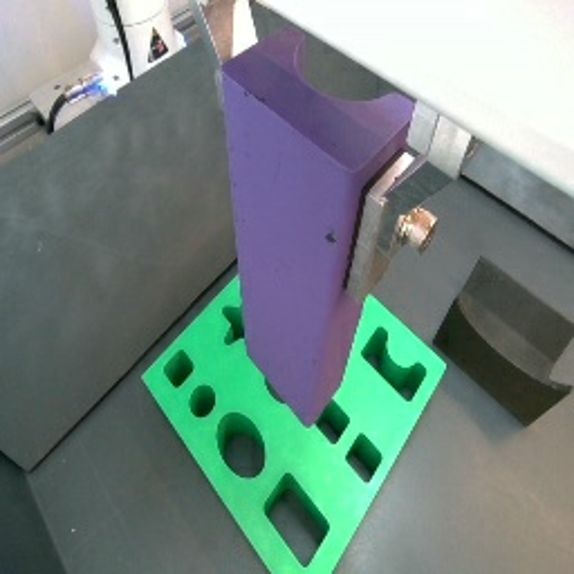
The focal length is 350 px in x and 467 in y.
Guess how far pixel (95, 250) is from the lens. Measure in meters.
~0.373 m

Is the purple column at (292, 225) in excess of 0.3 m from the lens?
No

